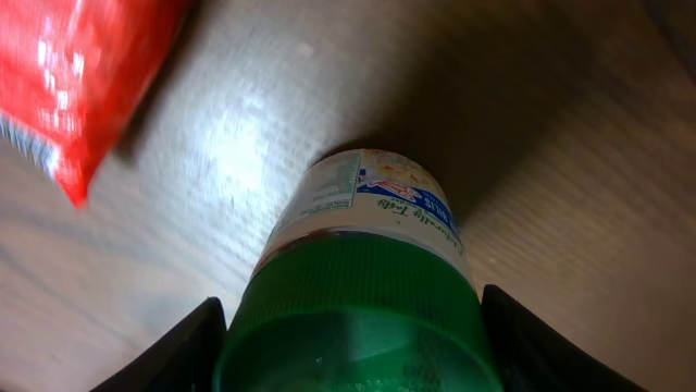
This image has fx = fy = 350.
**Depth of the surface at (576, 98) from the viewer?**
Along the camera's viewing axis, the surface at (576, 98) is 12.2 cm out.

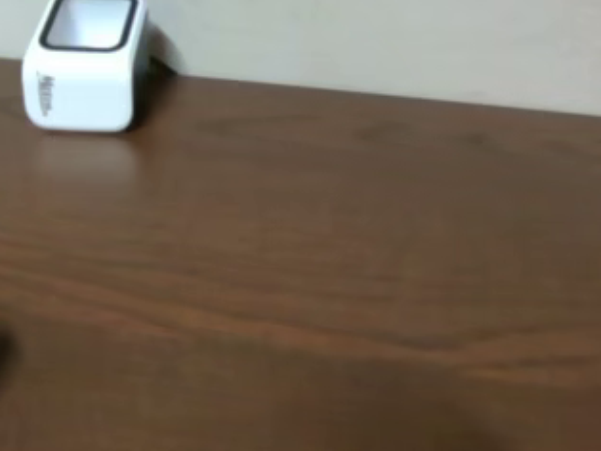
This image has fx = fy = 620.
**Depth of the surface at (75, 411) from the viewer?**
Along the camera's viewing axis, the surface at (75, 411) is 28.7 cm out.

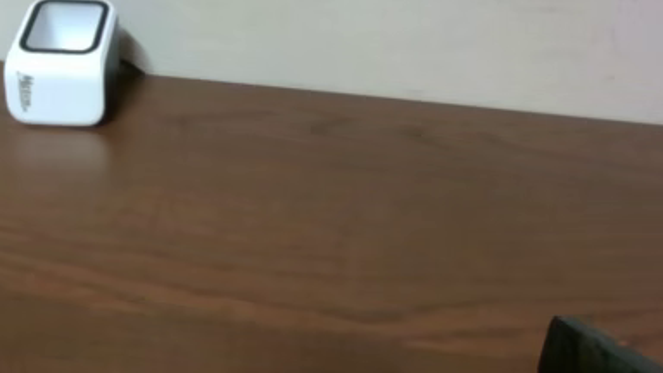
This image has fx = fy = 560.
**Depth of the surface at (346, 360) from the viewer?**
Along the camera's viewing axis, the surface at (346, 360) is 30.7 cm out.

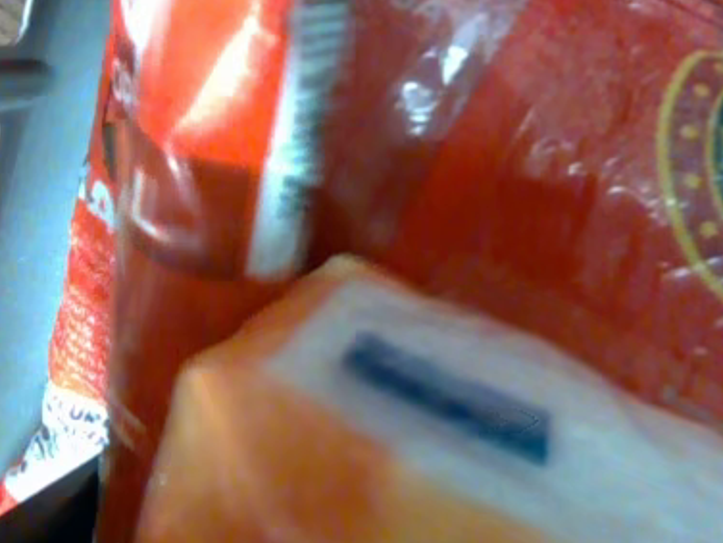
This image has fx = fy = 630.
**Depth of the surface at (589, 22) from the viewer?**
Along the camera's viewing axis, the surface at (589, 22) is 6.3 cm out.

